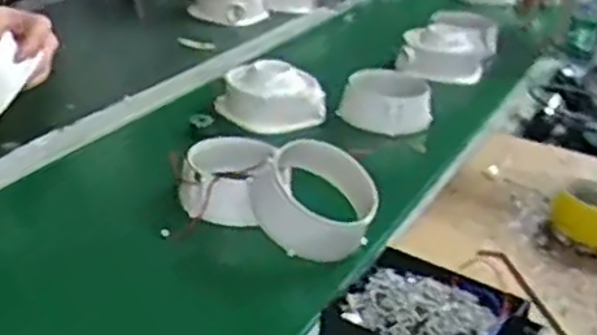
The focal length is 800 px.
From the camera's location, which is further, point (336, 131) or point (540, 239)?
point (336, 131)

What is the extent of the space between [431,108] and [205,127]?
34.5cm

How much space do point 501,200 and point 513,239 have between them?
0.108 metres

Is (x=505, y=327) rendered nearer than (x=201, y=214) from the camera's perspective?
Yes

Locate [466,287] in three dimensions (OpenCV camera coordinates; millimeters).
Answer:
(134, 97, 669)

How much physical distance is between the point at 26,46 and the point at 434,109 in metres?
0.594

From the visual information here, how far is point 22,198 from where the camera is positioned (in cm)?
99.4

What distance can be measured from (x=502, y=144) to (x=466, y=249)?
0.961 feet

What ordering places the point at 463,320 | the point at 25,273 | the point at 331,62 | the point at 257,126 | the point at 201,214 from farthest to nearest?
the point at 331,62 > the point at 257,126 > the point at 25,273 > the point at 201,214 > the point at 463,320

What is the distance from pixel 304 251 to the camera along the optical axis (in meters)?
0.795

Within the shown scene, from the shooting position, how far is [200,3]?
1.545 meters

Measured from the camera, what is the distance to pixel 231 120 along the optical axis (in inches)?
44.40

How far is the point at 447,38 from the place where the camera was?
1366mm

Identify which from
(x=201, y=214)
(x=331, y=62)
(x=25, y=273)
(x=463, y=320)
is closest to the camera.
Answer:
(x=463, y=320)

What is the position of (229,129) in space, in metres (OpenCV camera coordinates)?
(-0.094, -0.052, 1.078)

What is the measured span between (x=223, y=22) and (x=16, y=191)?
2.173 ft

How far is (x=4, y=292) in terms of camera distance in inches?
38.52

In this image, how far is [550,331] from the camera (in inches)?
28.87

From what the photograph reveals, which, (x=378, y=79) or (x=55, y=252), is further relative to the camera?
(x=378, y=79)

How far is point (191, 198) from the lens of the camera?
2.855ft

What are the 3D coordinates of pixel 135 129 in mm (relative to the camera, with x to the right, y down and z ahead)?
(-226, -53, 1090)

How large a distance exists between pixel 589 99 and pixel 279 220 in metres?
0.668

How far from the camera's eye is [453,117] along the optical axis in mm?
1184
